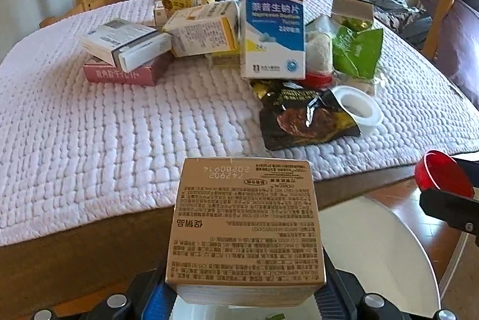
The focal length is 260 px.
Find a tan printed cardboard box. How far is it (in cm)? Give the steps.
Position in the image: (246, 224)
Endpoints: (171, 228), (320, 234)
Size in pixels = √((320 − 171)² + (234 − 228)²) = 149 px
Actual size ≈ 5.4 cm
Depth = focal length × actual size ÷ size in pixels = 260 × 5.4 ÷ 149 = 9.4 cm
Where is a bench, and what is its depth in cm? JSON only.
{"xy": [44, 259], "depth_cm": 12.4}
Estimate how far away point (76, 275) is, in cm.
12.4
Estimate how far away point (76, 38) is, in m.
0.254
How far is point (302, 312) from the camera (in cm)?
40.0
